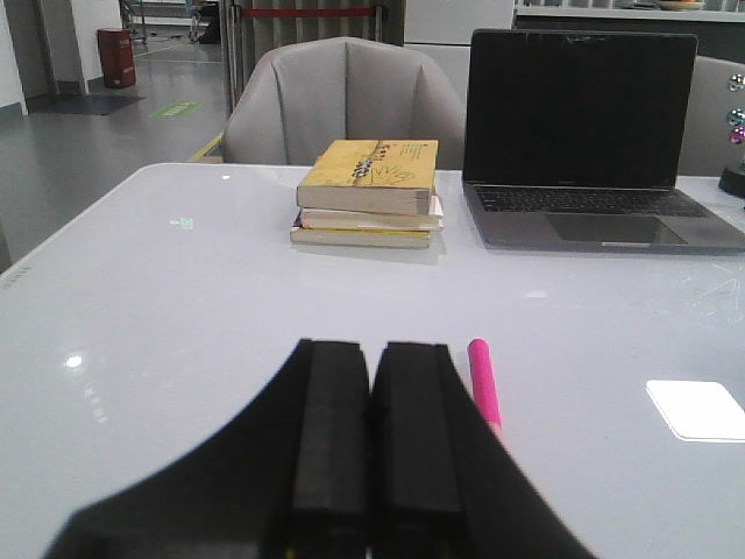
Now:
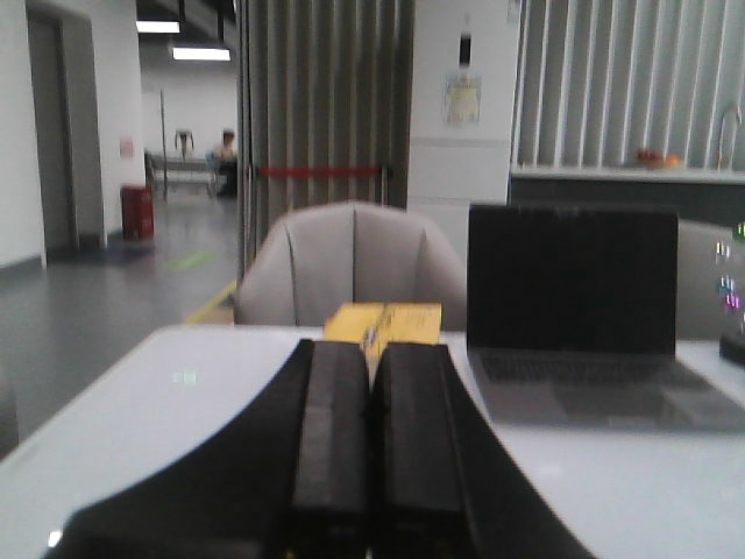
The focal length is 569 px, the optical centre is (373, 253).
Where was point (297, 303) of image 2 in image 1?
[287, 142]
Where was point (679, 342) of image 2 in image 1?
[680, 176]
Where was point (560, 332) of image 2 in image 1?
[559, 164]
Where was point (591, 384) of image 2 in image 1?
[587, 213]
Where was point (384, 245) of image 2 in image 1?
[378, 79]
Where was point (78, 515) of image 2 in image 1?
on the gripper
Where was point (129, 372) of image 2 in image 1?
[117, 202]
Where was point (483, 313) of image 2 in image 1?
[481, 145]
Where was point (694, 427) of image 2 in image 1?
[687, 250]
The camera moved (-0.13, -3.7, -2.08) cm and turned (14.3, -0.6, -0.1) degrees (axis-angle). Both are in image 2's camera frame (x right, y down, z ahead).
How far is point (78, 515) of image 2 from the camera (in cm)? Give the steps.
Same point in image 1: it moves with the camera, so can't triangulate
Depth by eye: about 6.6 cm
